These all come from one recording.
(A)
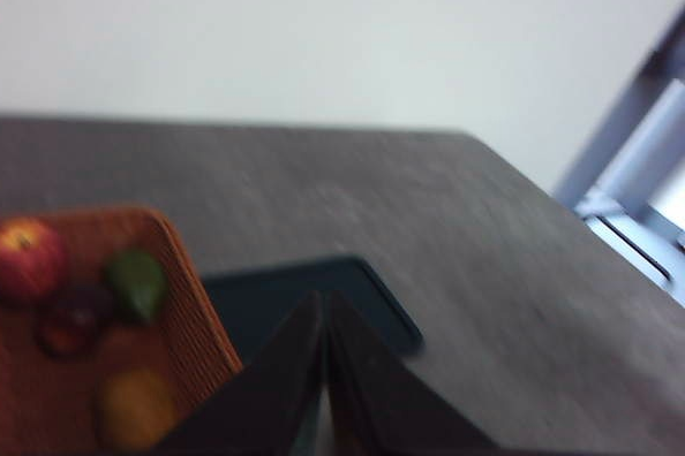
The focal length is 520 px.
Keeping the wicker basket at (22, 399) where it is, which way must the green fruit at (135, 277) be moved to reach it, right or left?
left
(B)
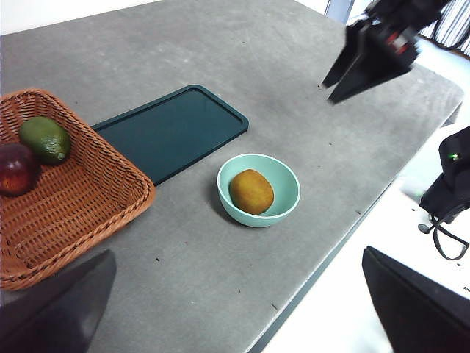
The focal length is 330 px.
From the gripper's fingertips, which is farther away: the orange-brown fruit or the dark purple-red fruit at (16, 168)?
the dark purple-red fruit
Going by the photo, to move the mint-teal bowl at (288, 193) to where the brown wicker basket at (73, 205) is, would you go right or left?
left
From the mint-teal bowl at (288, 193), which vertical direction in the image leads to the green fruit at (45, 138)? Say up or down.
up
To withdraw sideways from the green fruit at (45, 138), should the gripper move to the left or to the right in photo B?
right
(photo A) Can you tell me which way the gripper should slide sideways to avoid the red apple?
right
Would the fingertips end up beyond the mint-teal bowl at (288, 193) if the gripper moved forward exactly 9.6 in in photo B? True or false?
false
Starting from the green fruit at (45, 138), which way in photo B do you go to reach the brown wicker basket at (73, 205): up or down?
down
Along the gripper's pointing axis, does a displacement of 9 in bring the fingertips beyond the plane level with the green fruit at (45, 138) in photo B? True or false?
false
